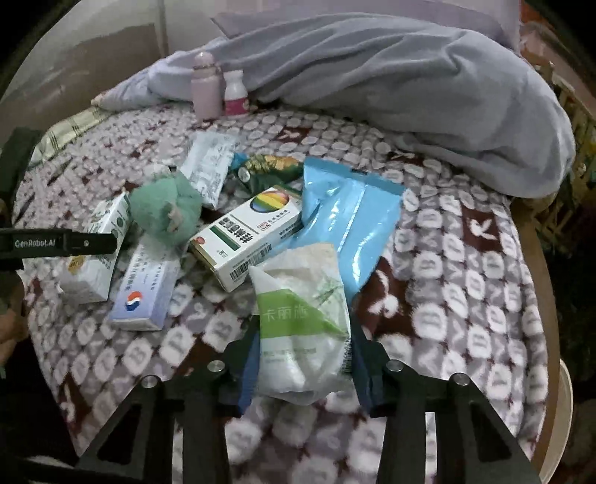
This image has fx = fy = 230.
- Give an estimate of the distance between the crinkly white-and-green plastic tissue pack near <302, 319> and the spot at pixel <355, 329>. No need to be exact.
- About 25 millimeters.
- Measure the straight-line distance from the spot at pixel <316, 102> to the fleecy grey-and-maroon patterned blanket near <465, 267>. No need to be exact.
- Estimated: 331 millimeters.
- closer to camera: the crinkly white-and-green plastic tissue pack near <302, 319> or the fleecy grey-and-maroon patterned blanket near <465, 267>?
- The crinkly white-and-green plastic tissue pack is closest.
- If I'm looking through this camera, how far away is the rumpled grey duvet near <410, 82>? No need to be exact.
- Its depth is about 187 millimeters.
